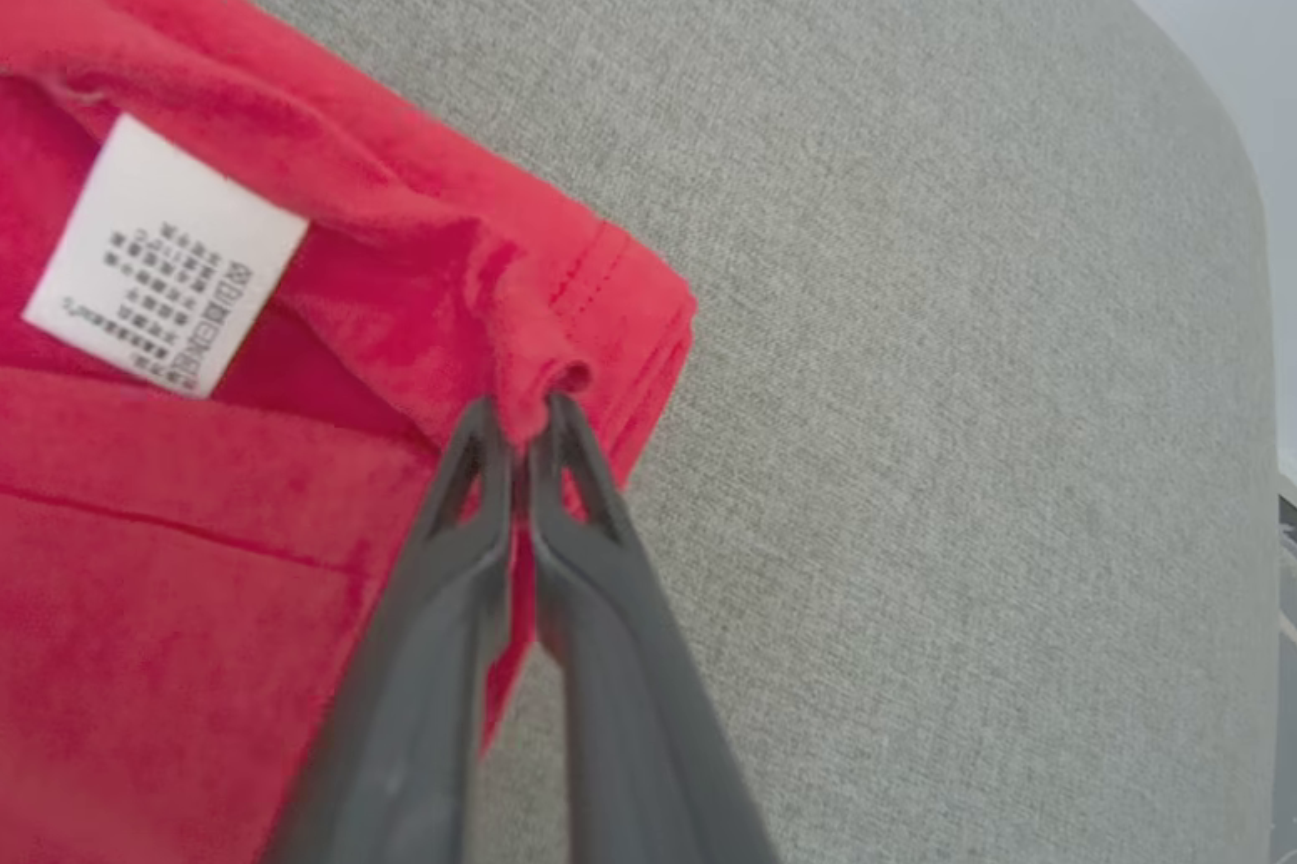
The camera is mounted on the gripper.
Compared to 1 cm, is the white care label wider? Write 1 for yes and 0 for no. Answer: 1
